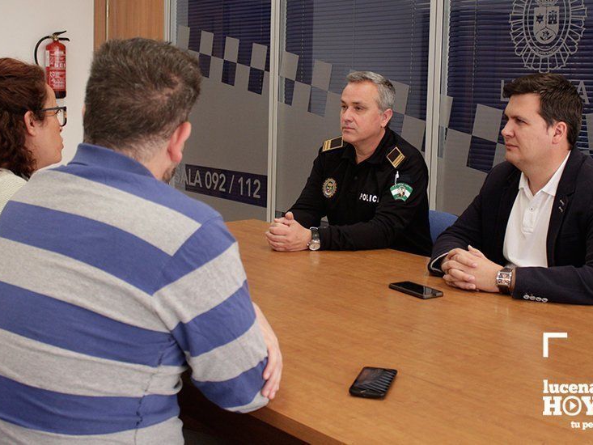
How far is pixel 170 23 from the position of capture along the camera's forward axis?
580cm

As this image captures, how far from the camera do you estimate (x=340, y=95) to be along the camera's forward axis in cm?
460

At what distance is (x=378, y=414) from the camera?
1387 millimetres

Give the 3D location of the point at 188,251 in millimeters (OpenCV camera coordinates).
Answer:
(-173, 46, 1227)

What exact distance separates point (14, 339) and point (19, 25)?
5215 millimetres

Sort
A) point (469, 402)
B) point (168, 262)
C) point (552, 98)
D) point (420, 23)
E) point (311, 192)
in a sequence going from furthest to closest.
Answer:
point (420, 23) → point (311, 192) → point (552, 98) → point (469, 402) → point (168, 262)

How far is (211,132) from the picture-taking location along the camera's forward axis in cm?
547

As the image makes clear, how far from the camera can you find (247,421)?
6.41ft

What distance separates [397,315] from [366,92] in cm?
154

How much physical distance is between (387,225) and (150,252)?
1.91 m

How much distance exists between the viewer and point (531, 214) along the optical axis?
8.31 ft

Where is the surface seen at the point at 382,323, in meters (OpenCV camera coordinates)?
(0.22, 0.26, 1.96)

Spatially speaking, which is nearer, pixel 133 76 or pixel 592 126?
pixel 133 76

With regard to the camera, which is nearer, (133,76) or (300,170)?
(133,76)

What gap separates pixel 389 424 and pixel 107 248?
0.57 metres

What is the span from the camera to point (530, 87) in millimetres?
2563

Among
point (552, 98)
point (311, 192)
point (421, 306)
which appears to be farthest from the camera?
point (311, 192)

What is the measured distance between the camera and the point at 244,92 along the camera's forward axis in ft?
17.2

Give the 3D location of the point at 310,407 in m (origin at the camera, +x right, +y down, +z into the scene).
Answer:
(0.03, 0.34, 1.42)

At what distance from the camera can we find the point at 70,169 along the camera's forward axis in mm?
1332

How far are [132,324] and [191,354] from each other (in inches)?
4.7

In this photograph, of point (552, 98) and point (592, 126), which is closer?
point (552, 98)

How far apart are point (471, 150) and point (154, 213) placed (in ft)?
9.98
